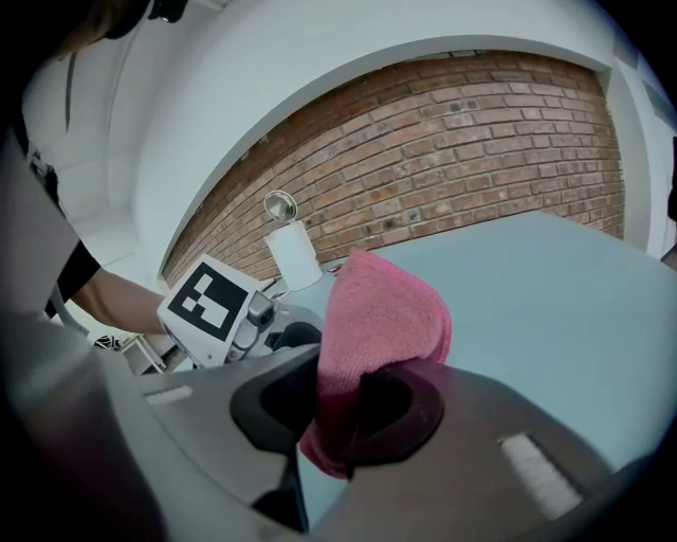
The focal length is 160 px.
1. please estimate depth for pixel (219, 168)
Estimated at 636 millimetres.
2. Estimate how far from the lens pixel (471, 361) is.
About 132 millimetres.
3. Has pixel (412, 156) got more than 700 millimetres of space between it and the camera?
No
